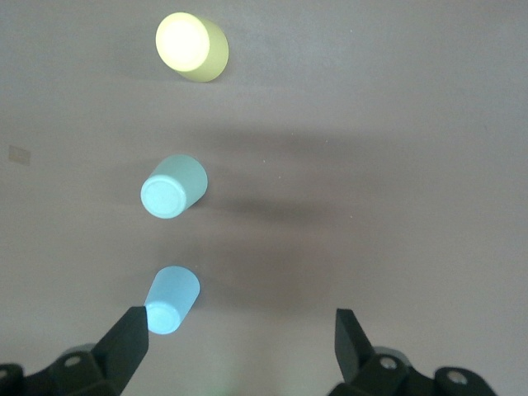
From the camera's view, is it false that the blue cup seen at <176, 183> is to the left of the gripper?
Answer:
No
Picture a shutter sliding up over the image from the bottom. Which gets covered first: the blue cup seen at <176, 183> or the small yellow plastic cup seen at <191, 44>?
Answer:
The blue cup
